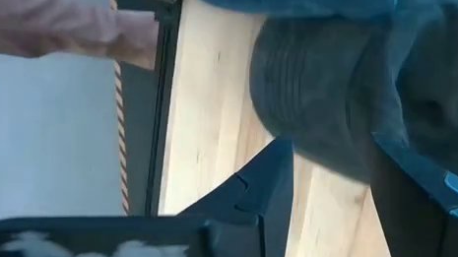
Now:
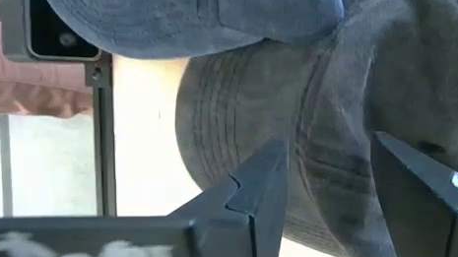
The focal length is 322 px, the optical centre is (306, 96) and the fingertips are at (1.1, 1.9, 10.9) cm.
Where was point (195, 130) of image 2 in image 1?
[268, 70]
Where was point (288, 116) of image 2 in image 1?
[344, 72]
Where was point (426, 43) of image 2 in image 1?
[449, 38]
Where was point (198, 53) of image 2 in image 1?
[276, 13]
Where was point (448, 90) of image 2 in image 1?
[457, 68]
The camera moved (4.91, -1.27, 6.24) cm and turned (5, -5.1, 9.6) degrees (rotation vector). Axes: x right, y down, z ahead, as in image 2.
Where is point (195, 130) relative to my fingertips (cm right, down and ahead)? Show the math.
In image 1: (268, 70)
Lens distortion: small
Corrected for the turn = (268, 70) rotated by (-5, 5.1, -9.6) degrees = (295, 102)
Disparity in x = 295 - 195 = 100 px
Pixels from centre = 295 - 306 = -11 px
Depth = (focal length * move right - pixels from centre * move ahead) / disparity = (322 * 4.91 - (-11) * 6.24) / 100 = (1581.02 - (-68.64)) / 100 = 1649.66 / 100 = 16.5 cm
Right of the camera = (x - centre x) * depth / focal length = (195 - 306) * 16.5 / 322 = -5.7 cm
Down from the camera = (y - centre y) * depth / focal length = (130 - 96) * 16.5 / 322 = 1.7 cm
From the fingertips = (right, down, depth) - fingertips = (-5.7, 1.7, 16.5) - (1.1, 1.9, 10.9) = (-6.8, -0.2, 5.6) cm
Would closing now pinch that exact spot? no
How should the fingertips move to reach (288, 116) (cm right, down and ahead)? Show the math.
In image 1: (344, 72)
Lens distortion: small
Corrected for the turn = (344, 72) rotated by (-5, 5.1, -9.6) degrees = (371, 91)
Disparity in x = 371 - 288 = 83 px
Pixels from centre = 371 - 306 = 65 px
Depth = (focal length * move right - pixels from centre * move ahead) / disparity = (322 * 4.91 - 65 * 6.24) / 83 = (1581.02 - 405.6) / 83 = 1175.42 / 83 = 14.2 cm
Right of the camera = (x - centre x) * depth / focal length = (288 - 306) * 14.2 / 322 = -0.8 cm
Down from the camera = (y - centre y) * depth / focal length = (116 - 96) * 14.2 / 322 = 0.9 cm
From the fingertips = (right, down, depth) - fingertips = (-0.8, 0.9, 14.2) - (1.1, 1.9, 10.9) = (-1.9, -1.0, 3.3) cm
Would closing now pinch that exact spot? no
